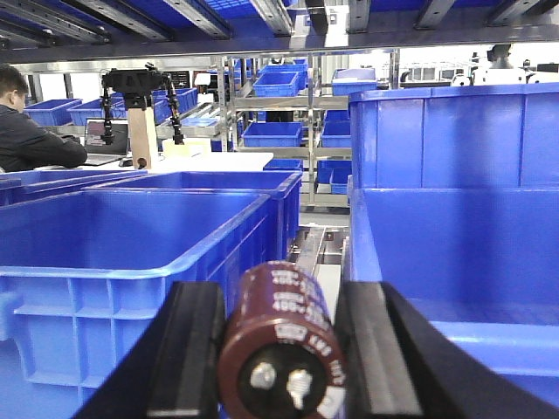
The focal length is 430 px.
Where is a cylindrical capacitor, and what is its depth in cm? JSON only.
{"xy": [279, 349], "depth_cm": 9.4}
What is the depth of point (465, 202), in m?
0.583
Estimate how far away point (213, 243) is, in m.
0.341
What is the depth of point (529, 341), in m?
0.177
